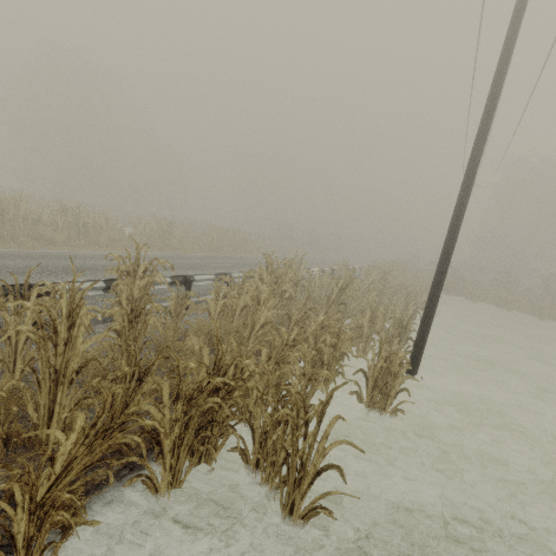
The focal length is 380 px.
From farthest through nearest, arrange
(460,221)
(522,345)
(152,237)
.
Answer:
(152,237)
(522,345)
(460,221)

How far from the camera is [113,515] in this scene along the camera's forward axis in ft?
12.3

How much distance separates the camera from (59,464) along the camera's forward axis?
3120mm

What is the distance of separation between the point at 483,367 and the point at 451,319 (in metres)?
10.5

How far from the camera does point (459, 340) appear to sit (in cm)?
1708

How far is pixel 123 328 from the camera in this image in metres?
5.14

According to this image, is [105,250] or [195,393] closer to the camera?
[195,393]

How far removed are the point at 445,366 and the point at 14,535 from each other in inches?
483

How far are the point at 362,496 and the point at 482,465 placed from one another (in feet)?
9.18

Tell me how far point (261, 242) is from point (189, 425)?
33.8m

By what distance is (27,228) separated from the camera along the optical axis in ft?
56.3

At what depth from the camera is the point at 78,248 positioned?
17353 mm

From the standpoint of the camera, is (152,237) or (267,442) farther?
(152,237)

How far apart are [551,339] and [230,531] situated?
25.9 m

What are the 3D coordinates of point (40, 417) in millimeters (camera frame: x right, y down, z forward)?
(-2421, 1451, 3961)

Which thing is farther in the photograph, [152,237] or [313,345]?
[152,237]

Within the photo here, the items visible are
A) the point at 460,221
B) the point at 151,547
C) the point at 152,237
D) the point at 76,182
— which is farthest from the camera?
the point at 76,182

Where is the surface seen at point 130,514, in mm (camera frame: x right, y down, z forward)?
(-1522, 2464, 3841)

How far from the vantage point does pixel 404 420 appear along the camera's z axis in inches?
289
